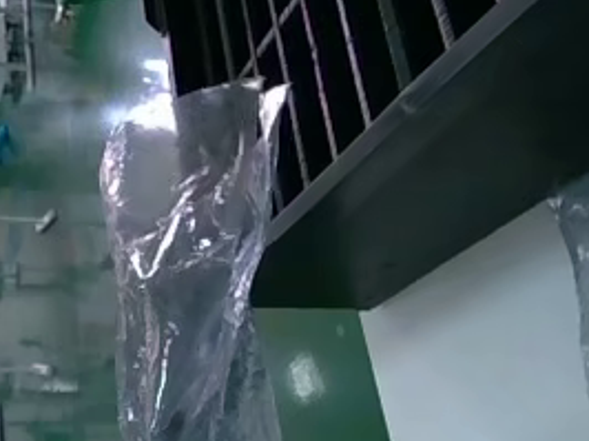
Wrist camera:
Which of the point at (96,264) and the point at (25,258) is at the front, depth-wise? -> The point at (96,264) is nearer the lens.
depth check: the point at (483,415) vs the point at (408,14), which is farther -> The point at (483,415) sits farther back.
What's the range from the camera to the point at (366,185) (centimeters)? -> I'd estimate 49.7 centimeters.
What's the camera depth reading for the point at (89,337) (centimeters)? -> Roughly 443.2 centimeters from the viewpoint.
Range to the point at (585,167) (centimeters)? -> It's 53.2 centimeters away.
